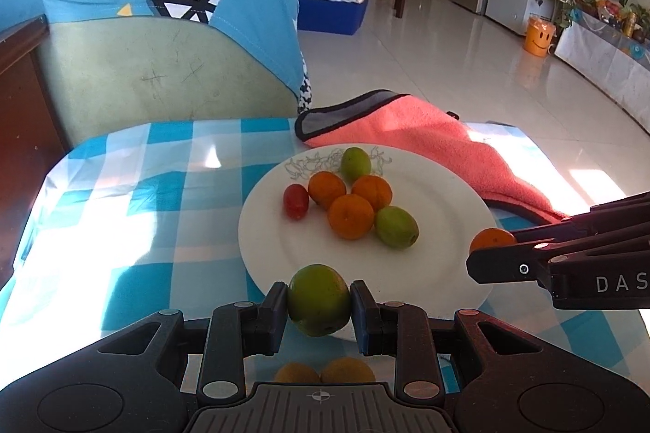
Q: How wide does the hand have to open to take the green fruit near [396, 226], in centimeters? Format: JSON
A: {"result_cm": 3.5}
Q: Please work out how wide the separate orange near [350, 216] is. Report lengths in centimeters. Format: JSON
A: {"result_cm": 3.4}
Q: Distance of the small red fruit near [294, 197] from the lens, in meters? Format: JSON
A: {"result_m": 0.270}
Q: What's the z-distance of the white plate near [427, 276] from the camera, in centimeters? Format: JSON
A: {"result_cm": 23.7}
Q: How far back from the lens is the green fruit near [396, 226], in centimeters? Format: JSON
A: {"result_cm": 24.5}
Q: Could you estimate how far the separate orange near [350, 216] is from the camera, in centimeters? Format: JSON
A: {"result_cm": 24.8}
